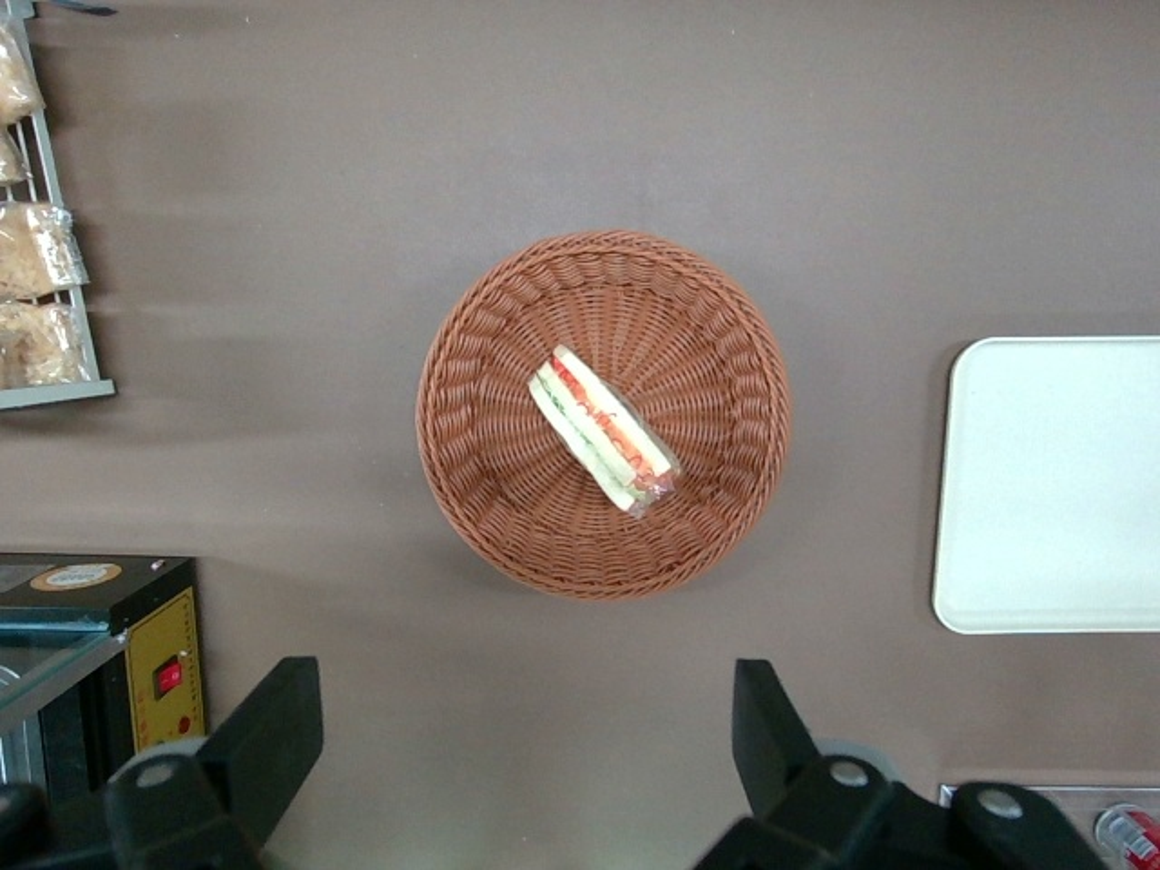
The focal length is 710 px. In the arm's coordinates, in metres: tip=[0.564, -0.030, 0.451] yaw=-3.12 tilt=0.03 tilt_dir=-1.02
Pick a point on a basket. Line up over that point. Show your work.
Basket: pixel (646, 312)
Going straight down, the gripper lands at: (572, 446)
Error right in the picture ≈ 0.060 m
Error up in the picture ≈ 0.100 m
Picture right, in the arm's axes = (cos(yaw), sin(yaw)) = (cos(-3.12), sin(-3.12)) = (-1.000, -0.022)
Picture up, in the arm's axes = (-sin(yaw), cos(yaw)) = (0.022, -1.000)
Move = error right * picture right + error up * picture up = 0.060 * (-1.000, -0.022) + 0.100 * (0.022, -1.000) = (-0.058, -0.101) m
Target = tip + move = (0.564, -0.030) + (-0.058, -0.101) = (0.506, -0.131) m
Distance to move = sqrt((-0.058)^2 + (-0.101)^2) = 0.116 m
Lined up to begin with (within 0.02 m)? 0.116 >= 0.02, so no
